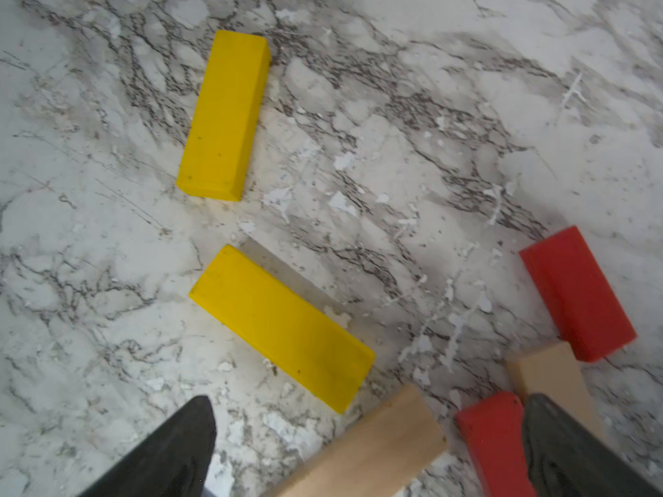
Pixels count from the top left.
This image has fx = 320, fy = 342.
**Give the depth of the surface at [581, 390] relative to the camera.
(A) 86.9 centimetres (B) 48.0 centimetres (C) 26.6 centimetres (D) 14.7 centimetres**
D

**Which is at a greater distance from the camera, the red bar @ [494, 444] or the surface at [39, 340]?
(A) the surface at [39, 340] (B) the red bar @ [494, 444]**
A

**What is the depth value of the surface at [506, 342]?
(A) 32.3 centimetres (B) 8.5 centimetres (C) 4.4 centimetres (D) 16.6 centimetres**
D

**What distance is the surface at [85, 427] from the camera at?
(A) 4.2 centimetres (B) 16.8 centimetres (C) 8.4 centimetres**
B

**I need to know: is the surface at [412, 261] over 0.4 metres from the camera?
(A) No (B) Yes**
A

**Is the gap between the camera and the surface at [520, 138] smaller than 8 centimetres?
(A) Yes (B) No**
B

